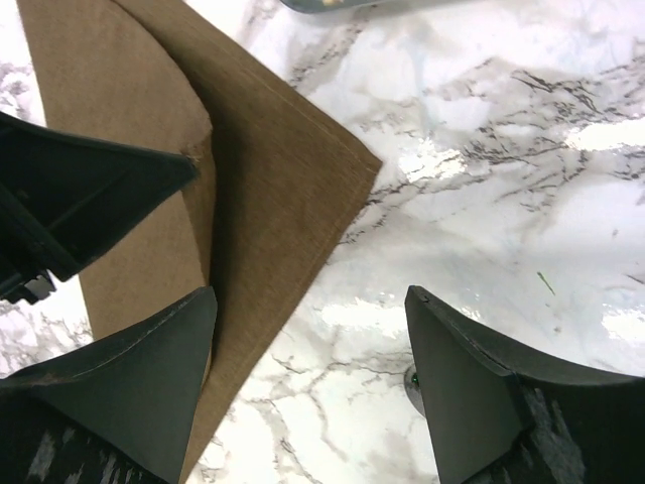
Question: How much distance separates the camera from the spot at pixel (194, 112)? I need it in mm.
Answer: The depth is 293 millimetres.

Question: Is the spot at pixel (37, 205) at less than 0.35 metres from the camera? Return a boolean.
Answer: true

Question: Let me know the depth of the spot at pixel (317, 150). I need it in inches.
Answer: 10.1 inches, roughly.

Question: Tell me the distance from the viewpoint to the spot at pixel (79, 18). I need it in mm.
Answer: Its depth is about 362 millimetres.

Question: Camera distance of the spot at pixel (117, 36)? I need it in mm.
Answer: 338 millimetres, roughly.

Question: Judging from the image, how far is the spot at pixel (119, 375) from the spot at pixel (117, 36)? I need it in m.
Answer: The distance is about 0.358 metres.

